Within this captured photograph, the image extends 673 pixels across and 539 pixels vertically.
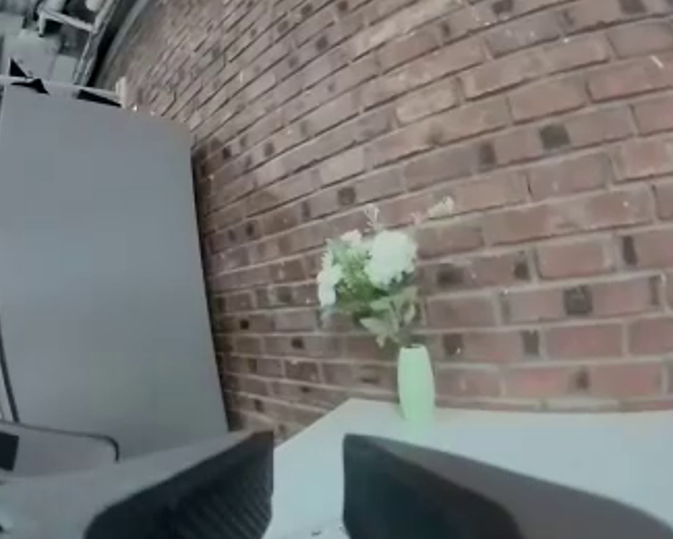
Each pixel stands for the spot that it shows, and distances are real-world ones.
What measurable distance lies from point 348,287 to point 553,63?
46.2cm

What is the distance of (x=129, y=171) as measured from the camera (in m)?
0.64

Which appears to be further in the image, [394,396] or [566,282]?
[394,396]

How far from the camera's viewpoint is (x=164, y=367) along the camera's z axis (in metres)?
0.65

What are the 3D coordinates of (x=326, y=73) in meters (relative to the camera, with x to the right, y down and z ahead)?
(-0.016, -0.411, 0.600)

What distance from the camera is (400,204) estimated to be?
0.53 meters

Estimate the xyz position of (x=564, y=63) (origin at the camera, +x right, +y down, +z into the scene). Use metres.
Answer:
(0.338, -0.303, 0.366)

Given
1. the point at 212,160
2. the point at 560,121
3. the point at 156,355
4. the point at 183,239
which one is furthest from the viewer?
the point at 212,160

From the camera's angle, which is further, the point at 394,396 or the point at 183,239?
the point at 183,239

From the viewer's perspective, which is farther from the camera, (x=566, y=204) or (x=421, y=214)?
(x=421, y=214)

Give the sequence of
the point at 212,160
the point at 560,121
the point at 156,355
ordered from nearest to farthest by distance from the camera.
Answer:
1. the point at 560,121
2. the point at 156,355
3. the point at 212,160

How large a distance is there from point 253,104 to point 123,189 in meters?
0.38

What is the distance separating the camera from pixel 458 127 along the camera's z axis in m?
0.47

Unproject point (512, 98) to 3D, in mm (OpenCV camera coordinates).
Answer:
(268, -259, 415)

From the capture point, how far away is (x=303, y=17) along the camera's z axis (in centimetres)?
62.1

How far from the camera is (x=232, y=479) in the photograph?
80 mm

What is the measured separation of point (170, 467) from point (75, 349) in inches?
25.29

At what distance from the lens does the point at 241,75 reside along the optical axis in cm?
75.1

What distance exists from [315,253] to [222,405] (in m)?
0.49

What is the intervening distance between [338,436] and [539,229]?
43.1cm

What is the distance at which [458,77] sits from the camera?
458 mm

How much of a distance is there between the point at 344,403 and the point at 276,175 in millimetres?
526

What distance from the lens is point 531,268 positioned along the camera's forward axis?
42.2 cm
